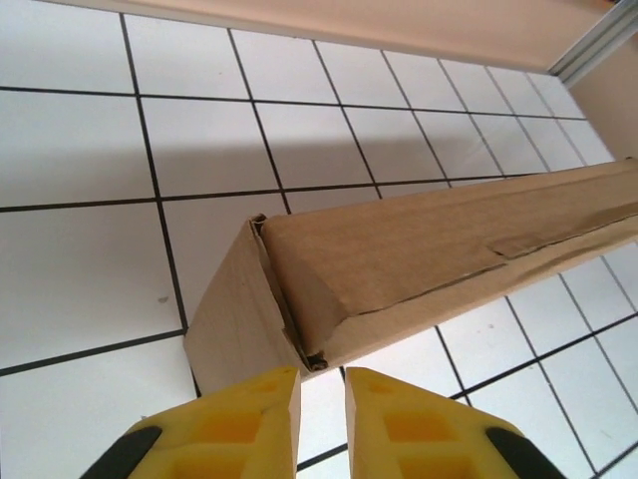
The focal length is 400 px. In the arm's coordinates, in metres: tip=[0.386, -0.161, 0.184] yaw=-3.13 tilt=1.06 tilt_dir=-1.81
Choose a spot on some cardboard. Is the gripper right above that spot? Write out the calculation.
Cardboard: at (351, 279)
Going straight down, the gripper lands at: (200, 441)
Error right in the image ~ 0.004 m
Error up in the image ~ 0.025 m
Image right, in the arm's axes = (cos(yaw), sin(yaw)) = (cos(-3.13), sin(-3.13)) = (-1.000, -0.012)
Image up, in the arm's axes = (-sin(yaw), cos(yaw)) = (0.012, -1.000)
Move = error right * image right + error up * image up = 0.004 * (-1.000, -0.012) + 0.025 * (0.012, -1.000) = (-0.004, -0.025) m
New position = tip + move = (0.386, -0.161) + (-0.004, -0.025) = (0.382, -0.186) m
Distance to move = sqrt((-0.004)**2 + (-0.025)**2) = 0.025 m
Lined up (within 0.02 m)? 0.025 >= 0.02, so no
